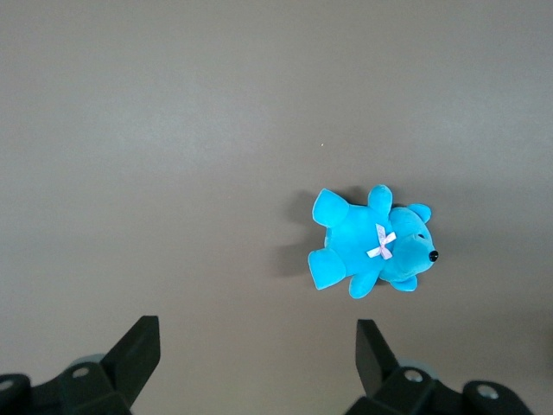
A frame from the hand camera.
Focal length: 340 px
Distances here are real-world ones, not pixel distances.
pixel (270, 65) → pixel (37, 50) length	35.8 cm
nearest pick (pixel (270, 65), pixel (393, 383))	pixel (393, 383)
depth of pixel (37, 50)	51.3 cm
depth excess of pixel (157, 395) over pixel (137, 153)	8.2 cm
pixel (221, 185) camera distance	53.9 cm
estimated 3D distance, pixel (527, 67) to pixel (221, 185)	49.1 cm
